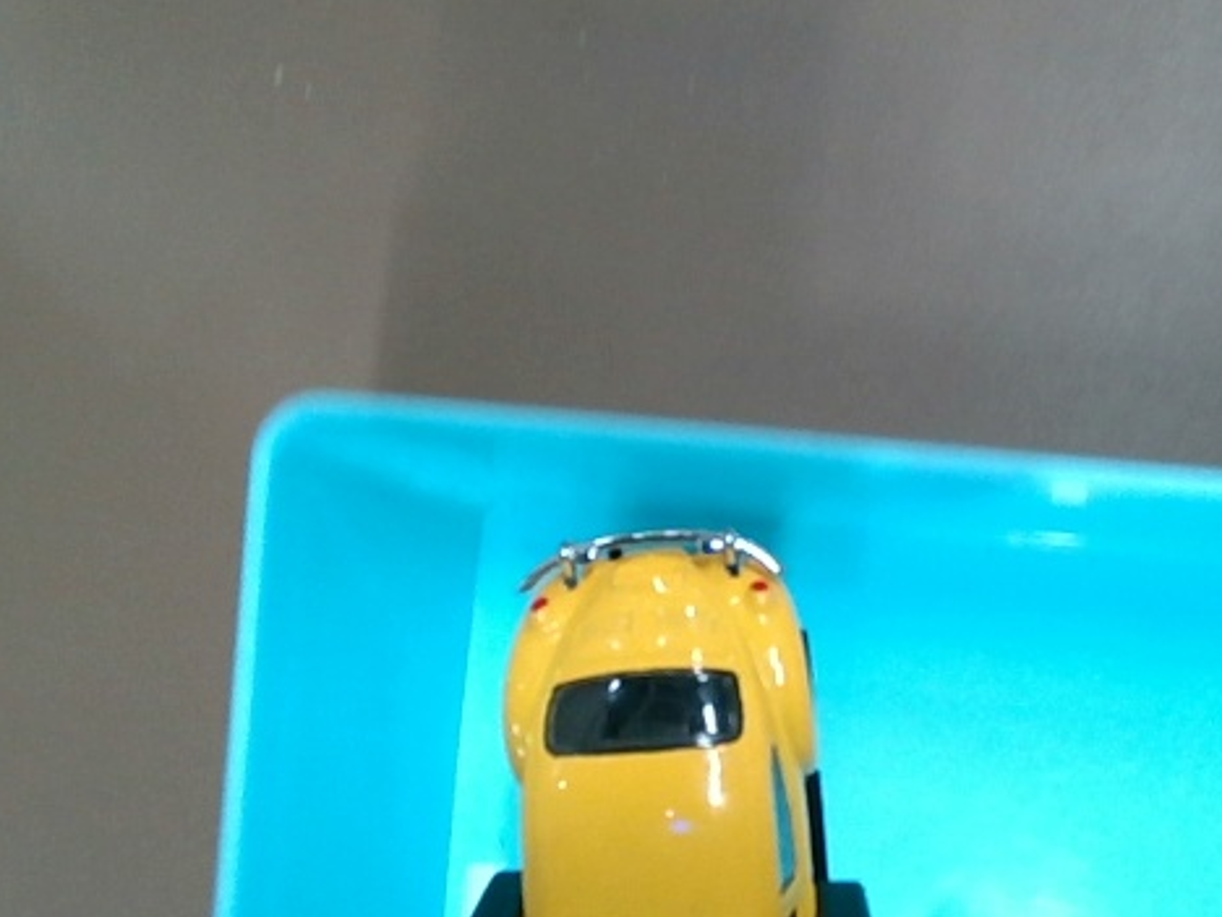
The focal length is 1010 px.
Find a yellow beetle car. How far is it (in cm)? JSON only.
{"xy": [659, 701], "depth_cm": 13.6}
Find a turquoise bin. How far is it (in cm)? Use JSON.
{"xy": [1199, 753], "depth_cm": 28.1}
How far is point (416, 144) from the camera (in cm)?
30.7
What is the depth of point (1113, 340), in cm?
28.4
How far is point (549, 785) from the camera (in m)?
0.133
